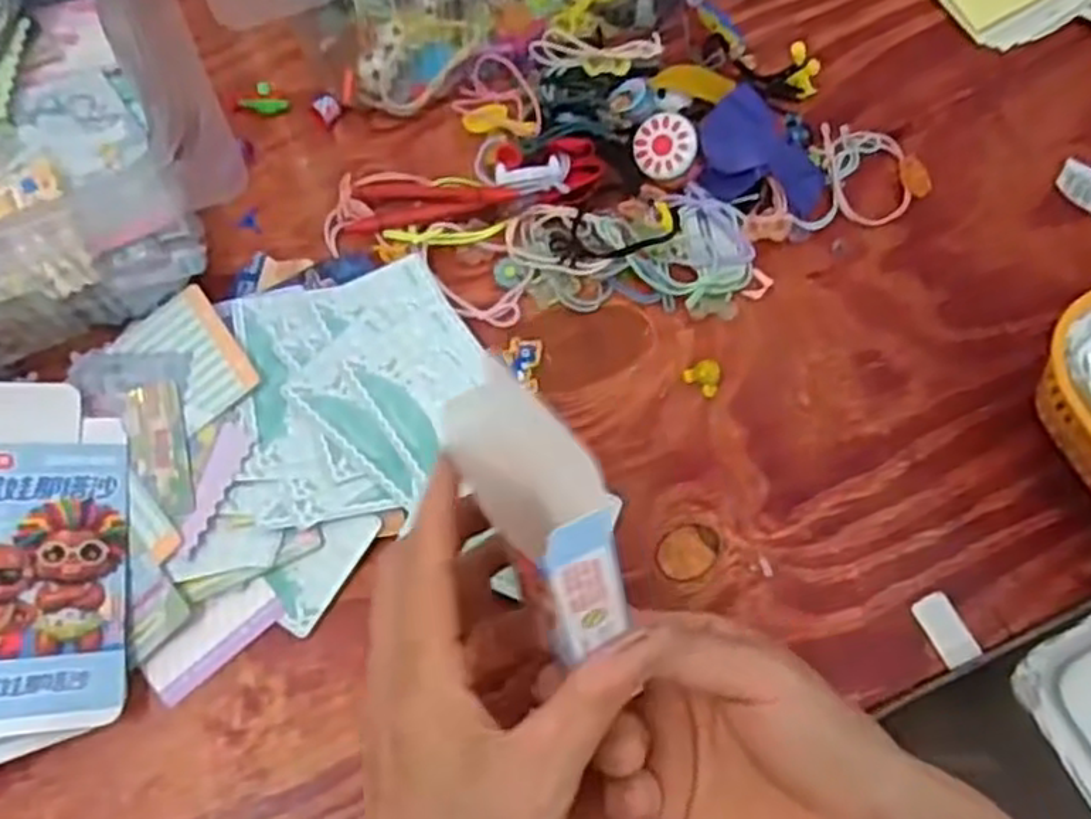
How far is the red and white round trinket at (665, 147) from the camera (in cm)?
45.8
